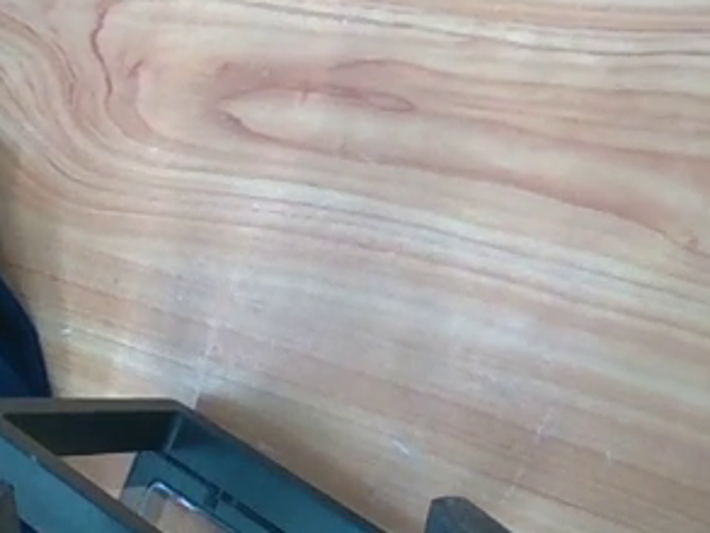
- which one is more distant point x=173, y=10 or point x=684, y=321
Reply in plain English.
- Point x=173, y=10, it's more distant.
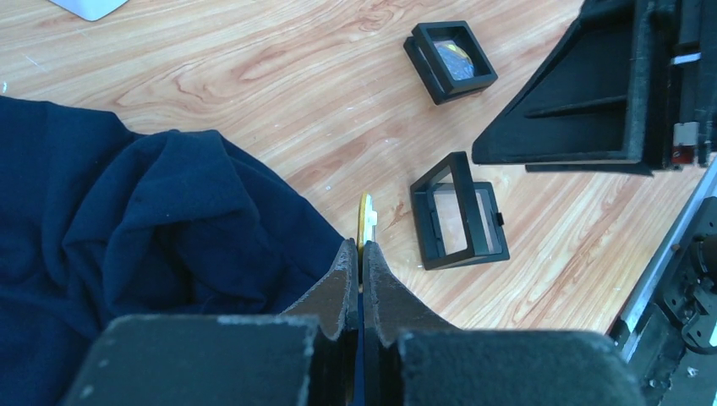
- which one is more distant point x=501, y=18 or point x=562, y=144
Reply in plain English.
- Point x=501, y=18, it's more distant.
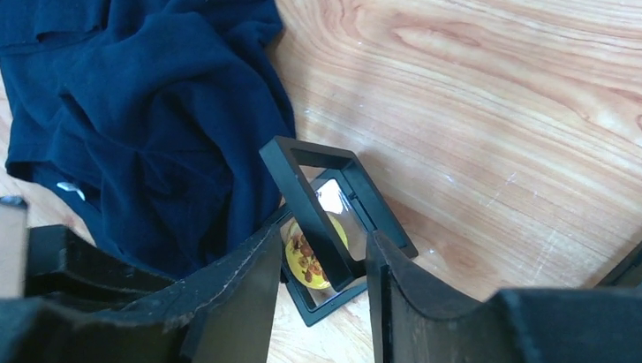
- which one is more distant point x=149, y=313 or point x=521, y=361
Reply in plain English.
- Point x=149, y=313, it's more distant.
